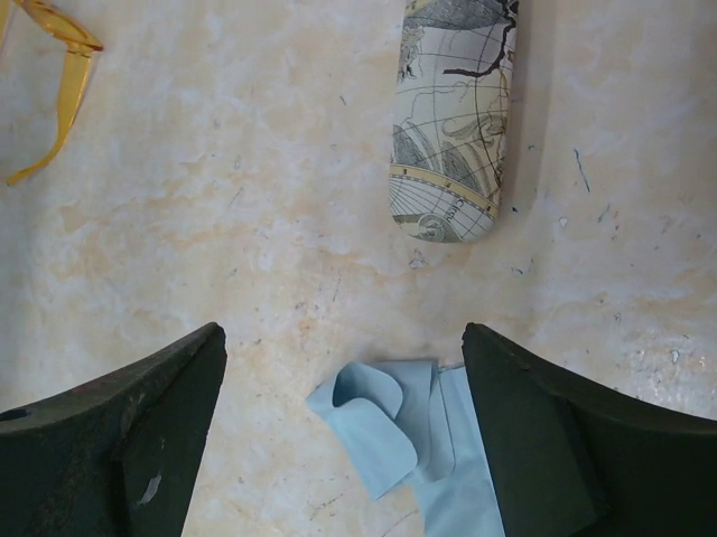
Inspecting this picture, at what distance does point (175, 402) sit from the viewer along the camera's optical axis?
104 mm

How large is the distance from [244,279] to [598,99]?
24.6cm

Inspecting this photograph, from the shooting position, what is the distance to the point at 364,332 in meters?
0.279

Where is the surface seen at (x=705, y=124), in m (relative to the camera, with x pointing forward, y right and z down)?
(0.210, 0.168, -0.072)

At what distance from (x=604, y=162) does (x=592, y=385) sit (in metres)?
0.178

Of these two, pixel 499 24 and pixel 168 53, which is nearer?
pixel 499 24

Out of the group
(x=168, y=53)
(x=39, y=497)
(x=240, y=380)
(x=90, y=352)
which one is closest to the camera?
(x=39, y=497)

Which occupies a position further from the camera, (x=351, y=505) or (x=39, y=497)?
(x=351, y=505)

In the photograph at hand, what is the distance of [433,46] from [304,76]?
10.9cm

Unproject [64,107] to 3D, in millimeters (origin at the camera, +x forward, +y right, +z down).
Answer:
(391, -265, -148)

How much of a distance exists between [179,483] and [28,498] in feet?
0.177

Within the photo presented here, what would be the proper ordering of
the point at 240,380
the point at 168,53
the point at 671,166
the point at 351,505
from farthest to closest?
1. the point at 168,53
2. the point at 240,380
3. the point at 351,505
4. the point at 671,166

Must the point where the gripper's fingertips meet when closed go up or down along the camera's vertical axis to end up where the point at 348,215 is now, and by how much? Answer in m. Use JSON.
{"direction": "up", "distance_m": 0.057}

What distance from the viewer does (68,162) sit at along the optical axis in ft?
1.311

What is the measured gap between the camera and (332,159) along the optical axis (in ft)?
0.955

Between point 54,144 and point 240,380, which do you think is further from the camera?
point 54,144

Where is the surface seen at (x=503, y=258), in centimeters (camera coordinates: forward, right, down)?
(24.6, 8.1, -0.7)

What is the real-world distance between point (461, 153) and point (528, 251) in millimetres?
67

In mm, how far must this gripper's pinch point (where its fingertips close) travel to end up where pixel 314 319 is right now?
147

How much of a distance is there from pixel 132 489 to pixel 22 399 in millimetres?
443

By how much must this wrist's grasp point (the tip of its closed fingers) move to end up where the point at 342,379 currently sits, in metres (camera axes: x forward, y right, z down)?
(0.108, -0.006, 0.043)

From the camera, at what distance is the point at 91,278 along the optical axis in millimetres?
383

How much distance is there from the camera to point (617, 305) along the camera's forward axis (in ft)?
0.732

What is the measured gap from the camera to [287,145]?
305 mm

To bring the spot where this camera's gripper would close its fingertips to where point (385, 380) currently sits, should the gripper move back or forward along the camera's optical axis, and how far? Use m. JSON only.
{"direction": "forward", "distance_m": 0.106}

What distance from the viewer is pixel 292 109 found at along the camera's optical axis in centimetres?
30.4

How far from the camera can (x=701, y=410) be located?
0.682 feet
